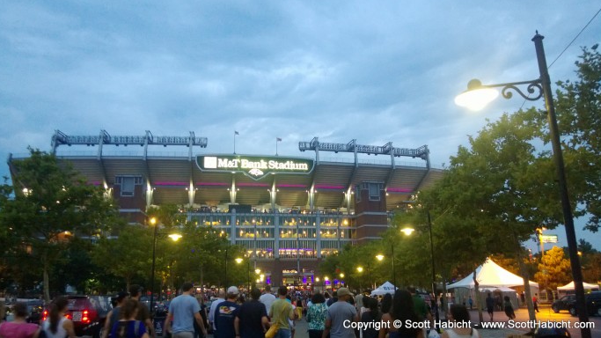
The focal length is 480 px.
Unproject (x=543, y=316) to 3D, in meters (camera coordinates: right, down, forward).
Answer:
(18.06, 10.96, 35.40)

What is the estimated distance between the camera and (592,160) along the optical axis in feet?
46.5

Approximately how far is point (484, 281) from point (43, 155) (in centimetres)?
2987

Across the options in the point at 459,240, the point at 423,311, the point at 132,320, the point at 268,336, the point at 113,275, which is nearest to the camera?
the point at 132,320

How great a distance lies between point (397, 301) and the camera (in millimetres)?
7522

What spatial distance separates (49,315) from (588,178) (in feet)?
49.1

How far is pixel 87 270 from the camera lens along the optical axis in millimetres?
64938

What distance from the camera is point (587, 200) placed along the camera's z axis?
15240 mm

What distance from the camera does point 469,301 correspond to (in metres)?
50.0

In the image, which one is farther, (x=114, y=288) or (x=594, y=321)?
(x=114, y=288)

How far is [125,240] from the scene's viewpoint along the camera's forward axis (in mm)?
44346

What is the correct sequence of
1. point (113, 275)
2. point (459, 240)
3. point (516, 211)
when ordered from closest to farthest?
1. point (516, 211)
2. point (459, 240)
3. point (113, 275)

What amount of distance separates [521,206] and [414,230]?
52.1 ft

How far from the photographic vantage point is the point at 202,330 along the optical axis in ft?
36.0

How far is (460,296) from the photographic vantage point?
170 feet

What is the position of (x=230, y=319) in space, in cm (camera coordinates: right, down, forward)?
(-148, 319, 1014)

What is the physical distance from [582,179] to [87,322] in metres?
17.4

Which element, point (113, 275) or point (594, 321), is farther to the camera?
point (113, 275)

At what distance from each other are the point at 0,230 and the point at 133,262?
54.0 feet

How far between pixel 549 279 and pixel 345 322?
62.1 metres

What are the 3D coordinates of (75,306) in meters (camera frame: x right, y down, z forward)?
(-8.12, 4.96, 17.17)

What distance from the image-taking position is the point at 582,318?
24.5ft

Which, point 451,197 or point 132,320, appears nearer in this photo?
point 132,320
